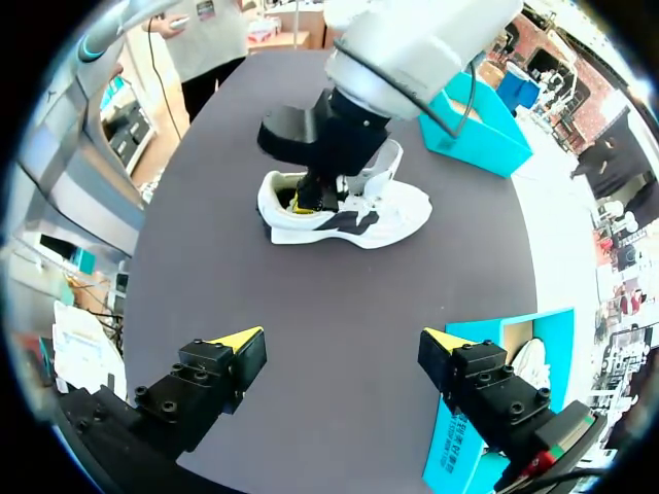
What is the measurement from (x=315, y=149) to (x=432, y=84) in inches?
4.63

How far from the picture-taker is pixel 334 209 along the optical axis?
213 millimetres

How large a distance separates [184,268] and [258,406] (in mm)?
271

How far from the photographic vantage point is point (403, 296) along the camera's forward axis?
35.5 centimetres

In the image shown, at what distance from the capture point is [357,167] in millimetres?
211

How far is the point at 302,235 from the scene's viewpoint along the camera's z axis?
1.112ft

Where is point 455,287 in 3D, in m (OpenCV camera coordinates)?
(0.214, 0.066, 0.374)

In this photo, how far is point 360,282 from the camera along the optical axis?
35.3 centimetres

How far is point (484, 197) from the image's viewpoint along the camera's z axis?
18.05 inches

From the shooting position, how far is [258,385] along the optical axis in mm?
281

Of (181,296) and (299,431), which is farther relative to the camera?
(181,296)

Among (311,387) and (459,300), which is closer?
(311,387)

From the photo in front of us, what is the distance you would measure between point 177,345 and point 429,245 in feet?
1.653

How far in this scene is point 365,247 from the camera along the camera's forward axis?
0.361 meters

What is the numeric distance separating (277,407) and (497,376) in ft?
1.109

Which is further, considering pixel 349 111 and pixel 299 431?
pixel 299 431

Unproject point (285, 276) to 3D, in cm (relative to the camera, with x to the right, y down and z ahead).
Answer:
(-9.3, 3.7, 34.0)
